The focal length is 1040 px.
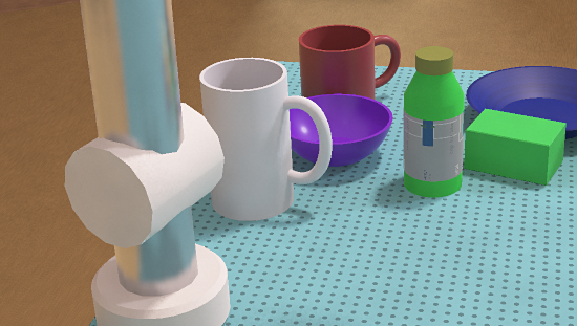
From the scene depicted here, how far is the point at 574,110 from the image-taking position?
0.980 m

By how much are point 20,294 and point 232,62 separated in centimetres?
116.0

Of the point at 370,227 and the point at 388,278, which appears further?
the point at 370,227

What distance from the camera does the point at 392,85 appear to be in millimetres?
1063

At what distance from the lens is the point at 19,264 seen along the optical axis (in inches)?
77.11

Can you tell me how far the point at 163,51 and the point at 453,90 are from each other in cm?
28.8

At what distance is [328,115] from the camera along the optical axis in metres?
0.961

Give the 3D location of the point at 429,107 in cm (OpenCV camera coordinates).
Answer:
(11.1, -4.4, 82.0)

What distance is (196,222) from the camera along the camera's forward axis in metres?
0.841

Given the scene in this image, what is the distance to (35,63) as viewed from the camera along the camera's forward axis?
285.3 cm

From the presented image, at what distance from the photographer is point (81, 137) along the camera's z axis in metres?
2.426

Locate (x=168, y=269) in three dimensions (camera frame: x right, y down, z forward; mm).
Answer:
(-79, 70, 685)

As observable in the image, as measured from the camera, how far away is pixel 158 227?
0.657 m

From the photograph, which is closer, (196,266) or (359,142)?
(196,266)

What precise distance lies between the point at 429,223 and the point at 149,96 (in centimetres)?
28.8

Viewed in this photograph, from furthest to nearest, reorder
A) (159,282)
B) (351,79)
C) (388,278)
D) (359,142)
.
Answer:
(351,79), (359,142), (388,278), (159,282)

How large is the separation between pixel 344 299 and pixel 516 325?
12.0cm
